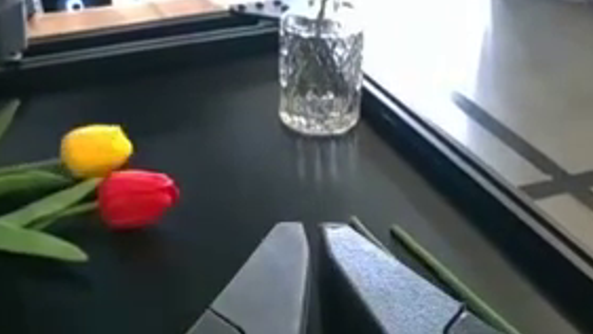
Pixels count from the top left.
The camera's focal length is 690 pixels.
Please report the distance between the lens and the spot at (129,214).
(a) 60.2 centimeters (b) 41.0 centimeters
(b)
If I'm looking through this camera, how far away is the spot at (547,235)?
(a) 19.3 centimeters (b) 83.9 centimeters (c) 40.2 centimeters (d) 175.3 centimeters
(c)
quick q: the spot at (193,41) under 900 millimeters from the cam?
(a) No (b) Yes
(b)
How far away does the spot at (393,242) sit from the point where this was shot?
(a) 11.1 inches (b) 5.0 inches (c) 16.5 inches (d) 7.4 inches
(c)
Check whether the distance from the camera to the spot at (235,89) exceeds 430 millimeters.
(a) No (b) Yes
(b)
